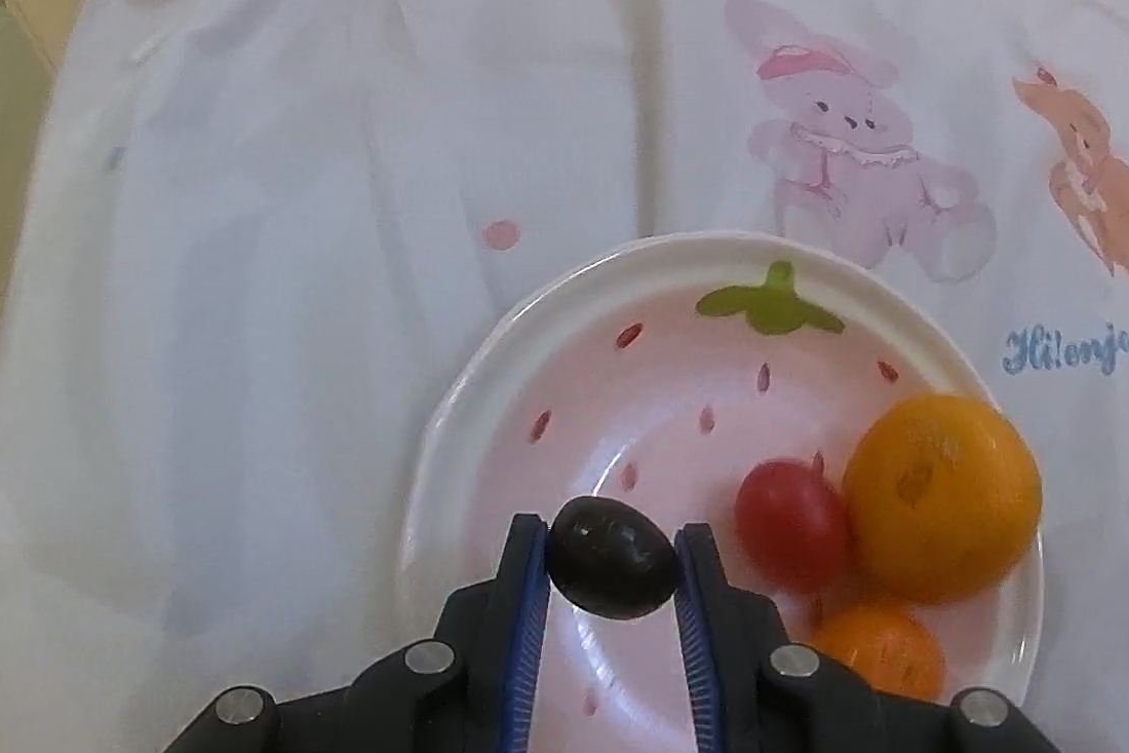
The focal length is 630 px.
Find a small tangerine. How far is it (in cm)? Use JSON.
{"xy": [880, 648], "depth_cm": 14.4}
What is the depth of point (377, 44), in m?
0.204
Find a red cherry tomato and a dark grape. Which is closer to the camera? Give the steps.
Red cherry tomato: pixel (792, 528), depth ≈ 16.1 cm
Dark grape: pixel (613, 559), depth ≈ 10.7 cm
Compare the depths: 10.7 < 16.1
Closer: dark grape
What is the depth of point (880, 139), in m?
0.239
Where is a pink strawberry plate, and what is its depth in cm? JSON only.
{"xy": [503, 379], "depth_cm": 16.3}
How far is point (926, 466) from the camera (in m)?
0.152
